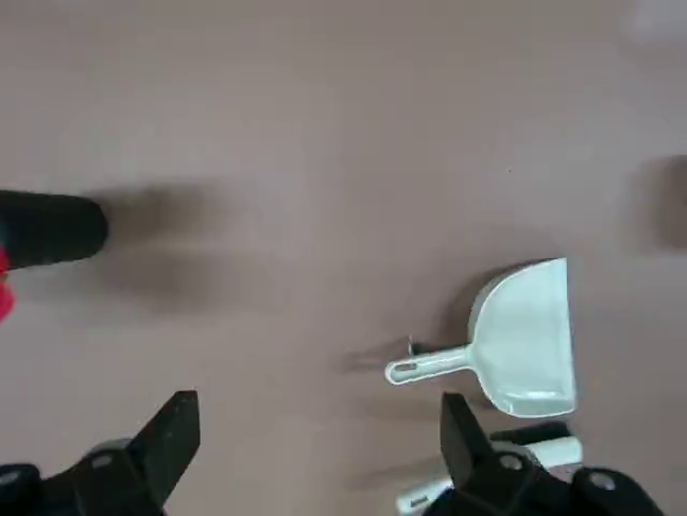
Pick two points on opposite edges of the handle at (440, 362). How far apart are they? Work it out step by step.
True span ~ 11.9 cm
Edges: (386, 375), (470, 356)
Span in pixels = sqrt((470 - 386)**2 + (375 - 356)**2) = 86 px
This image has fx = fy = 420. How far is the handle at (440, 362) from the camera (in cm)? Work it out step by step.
Distance = focal length * true span / span in pixels = 420 * 11.9 / 86 = 58.1 cm
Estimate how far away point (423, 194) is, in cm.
61.0
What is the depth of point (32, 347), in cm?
63.8
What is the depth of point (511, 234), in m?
0.61
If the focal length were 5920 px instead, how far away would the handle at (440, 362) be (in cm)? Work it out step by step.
Distance = focal length * true span / span in pixels = 5920 * 11.9 / 86 = 819.2 cm
